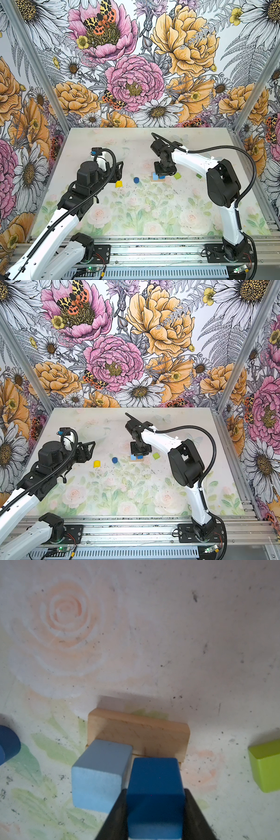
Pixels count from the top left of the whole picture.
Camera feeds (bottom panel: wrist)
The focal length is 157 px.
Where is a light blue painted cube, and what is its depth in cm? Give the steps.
Position in the image: (100, 775)
Endpoints: (71, 770), (122, 780)
Size in pixels = √((122 - 71)² + (780 - 770)²) = 52 px
Physical size ≈ 3.0 cm
Depth = focal length · physical size / size in pixels = 157 · 3.0 / 52 = 9.1 cm
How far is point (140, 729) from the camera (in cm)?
11.4
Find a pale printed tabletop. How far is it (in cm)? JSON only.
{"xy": [250, 633], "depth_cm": 10.4}
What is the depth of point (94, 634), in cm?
11.1
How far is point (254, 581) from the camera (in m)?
0.096
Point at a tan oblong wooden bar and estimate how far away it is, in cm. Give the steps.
Position in the image: (138, 734)
Endpoints: (87, 726), (188, 744)
Size in pixels = √((188 - 87)² + (744 - 726)²) = 103 px
Physical size ≈ 7.5 cm
Depth = focal length · physical size / size in pixels = 157 · 7.5 / 103 = 11.4 cm
